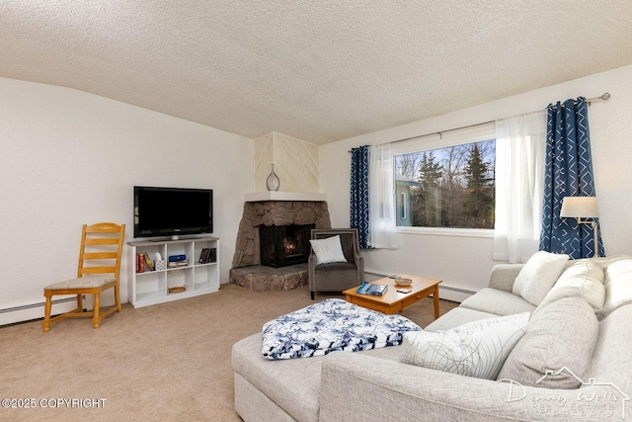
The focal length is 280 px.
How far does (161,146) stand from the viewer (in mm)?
3848

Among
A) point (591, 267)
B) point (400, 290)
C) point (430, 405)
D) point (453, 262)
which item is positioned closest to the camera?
point (430, 405)

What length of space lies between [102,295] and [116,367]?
1.69 m

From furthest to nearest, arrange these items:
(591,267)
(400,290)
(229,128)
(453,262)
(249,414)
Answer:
(229,128), (453,262), (400,290), (591,267), (249,414)

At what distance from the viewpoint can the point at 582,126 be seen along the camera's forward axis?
102 inches

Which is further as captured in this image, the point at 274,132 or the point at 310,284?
the point at 274,132

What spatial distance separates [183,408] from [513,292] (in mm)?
2557

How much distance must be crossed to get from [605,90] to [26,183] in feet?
18.9

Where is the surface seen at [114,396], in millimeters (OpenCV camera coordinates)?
(-1252, 1151, 1746)

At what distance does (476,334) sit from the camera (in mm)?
962

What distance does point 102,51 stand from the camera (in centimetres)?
248

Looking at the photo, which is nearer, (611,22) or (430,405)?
(430,405)

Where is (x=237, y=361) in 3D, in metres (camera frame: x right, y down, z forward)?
(-0.42, 0.79, 1.49)

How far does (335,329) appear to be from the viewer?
1.59 meters

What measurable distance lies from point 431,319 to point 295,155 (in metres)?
3.17

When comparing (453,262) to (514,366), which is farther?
(453,262)

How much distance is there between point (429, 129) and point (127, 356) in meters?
4.00

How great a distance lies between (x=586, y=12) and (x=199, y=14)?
2.60 metres

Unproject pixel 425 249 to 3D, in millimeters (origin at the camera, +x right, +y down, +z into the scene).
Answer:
(1466, 517, 3783)

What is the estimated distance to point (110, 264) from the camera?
348 cm

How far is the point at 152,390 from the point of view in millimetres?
1800

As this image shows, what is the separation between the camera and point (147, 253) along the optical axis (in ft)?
12.2

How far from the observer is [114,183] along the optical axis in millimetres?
3504
